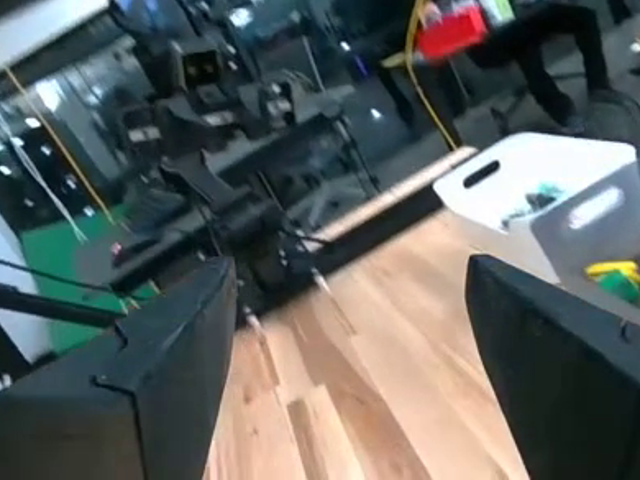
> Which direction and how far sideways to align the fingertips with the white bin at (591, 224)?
245 millimetres right
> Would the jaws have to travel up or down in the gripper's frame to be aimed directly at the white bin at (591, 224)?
down
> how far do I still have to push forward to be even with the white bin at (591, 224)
336 millimetres
